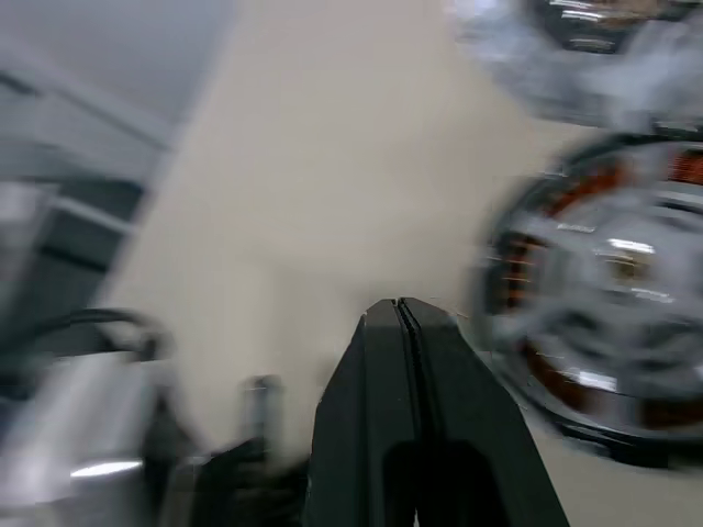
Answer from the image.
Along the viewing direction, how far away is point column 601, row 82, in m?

0.124 m

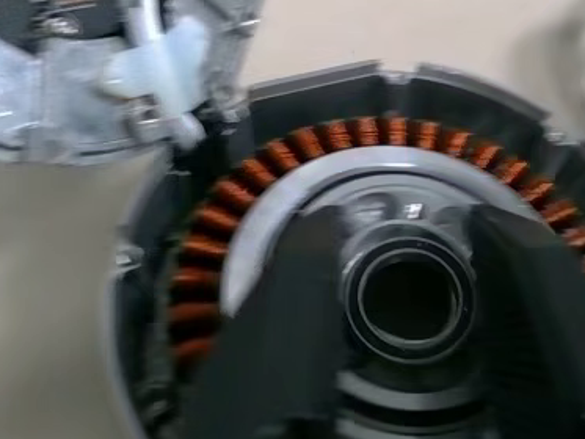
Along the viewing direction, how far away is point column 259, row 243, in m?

0.104 m

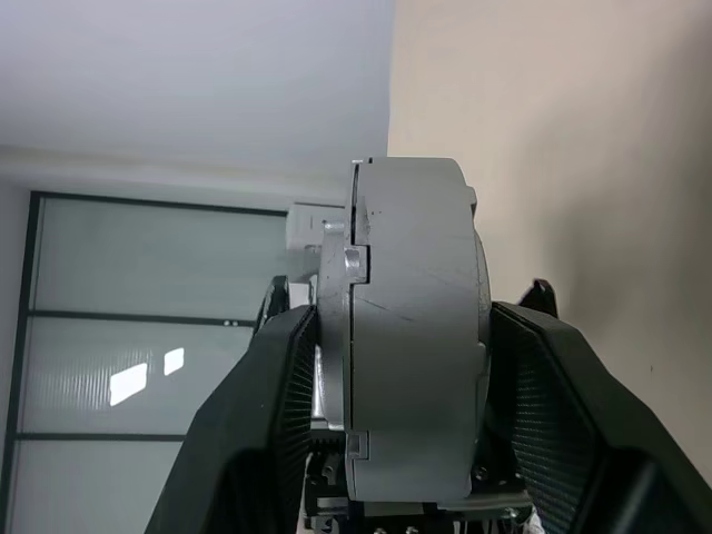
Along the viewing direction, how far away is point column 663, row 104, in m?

0.169 m

